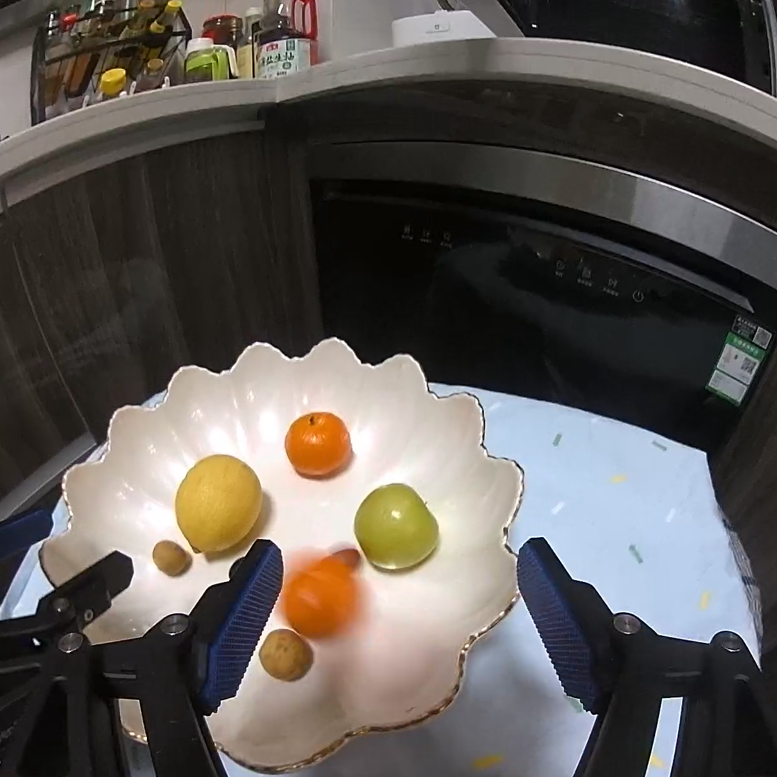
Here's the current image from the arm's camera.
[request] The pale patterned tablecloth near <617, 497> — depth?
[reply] Roughly 0.266 meters.
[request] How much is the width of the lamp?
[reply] Can't see any lamp.
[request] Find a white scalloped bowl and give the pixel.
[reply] <149, 419>
